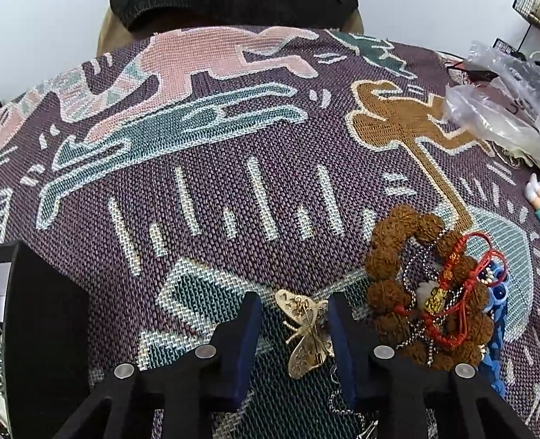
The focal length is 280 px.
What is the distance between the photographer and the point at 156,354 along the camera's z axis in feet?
0.368

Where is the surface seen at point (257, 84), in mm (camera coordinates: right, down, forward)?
(-14, -128, 239)

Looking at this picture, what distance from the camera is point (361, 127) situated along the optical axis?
0.210m

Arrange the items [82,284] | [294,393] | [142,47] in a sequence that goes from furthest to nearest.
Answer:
1. [142,47]
2. [82,284]
3. [294,393]

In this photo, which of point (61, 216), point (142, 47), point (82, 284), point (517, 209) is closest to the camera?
point (82, 284)

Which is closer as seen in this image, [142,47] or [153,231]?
[153,231]

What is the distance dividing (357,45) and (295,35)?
8.6cm

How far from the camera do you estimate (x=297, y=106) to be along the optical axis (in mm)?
220

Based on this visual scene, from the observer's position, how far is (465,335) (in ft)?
0.334

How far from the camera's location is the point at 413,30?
694mm

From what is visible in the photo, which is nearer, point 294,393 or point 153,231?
point 294,393

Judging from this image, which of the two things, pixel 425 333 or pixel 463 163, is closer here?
pixel 425 333

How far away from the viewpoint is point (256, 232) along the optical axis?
15.1 cm

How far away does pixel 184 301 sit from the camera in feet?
0.418

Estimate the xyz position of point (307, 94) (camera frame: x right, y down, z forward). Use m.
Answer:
(0.032, -0.114, 0.231)

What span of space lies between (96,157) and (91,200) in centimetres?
4.2

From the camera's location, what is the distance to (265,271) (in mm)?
139

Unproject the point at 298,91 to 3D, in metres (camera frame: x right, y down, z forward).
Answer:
(0.025, -0.119, 0.235)

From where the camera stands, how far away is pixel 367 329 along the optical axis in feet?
0.285

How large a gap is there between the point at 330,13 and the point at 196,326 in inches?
20.23

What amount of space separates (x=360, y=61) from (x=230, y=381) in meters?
0.349

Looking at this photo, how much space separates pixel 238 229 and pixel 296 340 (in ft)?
0.221

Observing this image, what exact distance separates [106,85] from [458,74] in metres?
0.499
